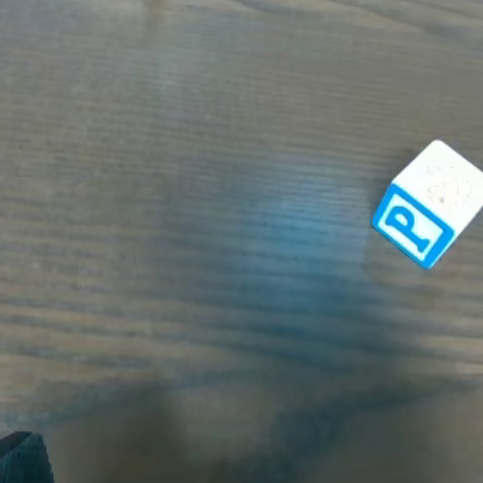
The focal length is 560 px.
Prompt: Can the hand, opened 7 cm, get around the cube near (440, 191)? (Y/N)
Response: Y

